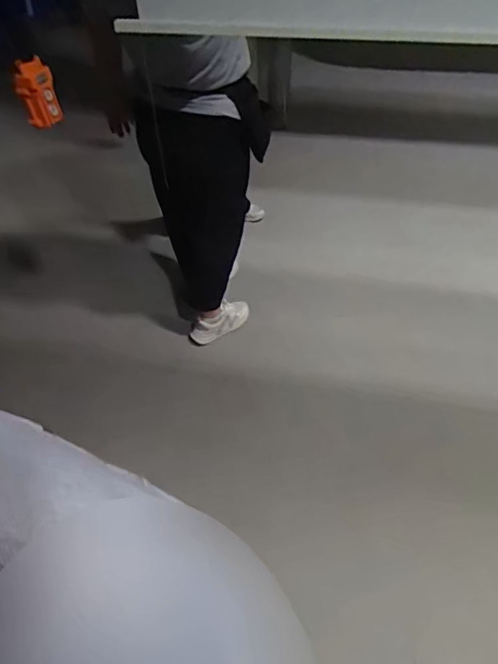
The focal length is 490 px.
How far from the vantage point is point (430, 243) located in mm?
2162

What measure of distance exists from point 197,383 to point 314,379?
1.375 feet

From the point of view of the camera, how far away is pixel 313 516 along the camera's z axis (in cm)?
156.2

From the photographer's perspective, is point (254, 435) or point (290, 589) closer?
point (290, 589)

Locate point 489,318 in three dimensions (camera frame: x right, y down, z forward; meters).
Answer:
(0.922, -0.052, 1.883)

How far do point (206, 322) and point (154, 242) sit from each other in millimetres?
580

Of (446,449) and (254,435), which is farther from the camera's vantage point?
(254,435)

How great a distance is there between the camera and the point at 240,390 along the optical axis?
172.8 centimetres

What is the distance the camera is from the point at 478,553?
1.43m

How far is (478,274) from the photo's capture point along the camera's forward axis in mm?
2014

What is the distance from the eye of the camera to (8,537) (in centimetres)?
13.9

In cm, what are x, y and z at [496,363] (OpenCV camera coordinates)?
(89.3, 11.4, 177.5)

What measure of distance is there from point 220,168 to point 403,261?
3.503 ft

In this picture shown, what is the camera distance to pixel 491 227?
2064mm

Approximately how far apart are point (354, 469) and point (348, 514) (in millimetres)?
143

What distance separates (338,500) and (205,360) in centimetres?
66.0

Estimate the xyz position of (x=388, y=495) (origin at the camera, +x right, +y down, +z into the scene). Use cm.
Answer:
(43.4, 50.6, 153.7)

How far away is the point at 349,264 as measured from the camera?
2.32 meters

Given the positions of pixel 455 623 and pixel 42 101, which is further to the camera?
pixel 455 623

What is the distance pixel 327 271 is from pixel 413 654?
59.70 inches

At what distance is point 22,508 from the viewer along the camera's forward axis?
0.15m
